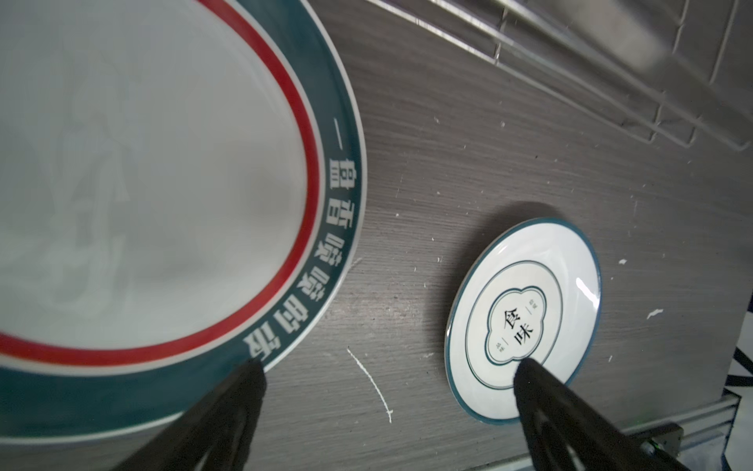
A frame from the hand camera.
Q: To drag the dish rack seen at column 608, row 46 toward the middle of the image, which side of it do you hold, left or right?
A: left
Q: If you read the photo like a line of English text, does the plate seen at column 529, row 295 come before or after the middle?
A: after
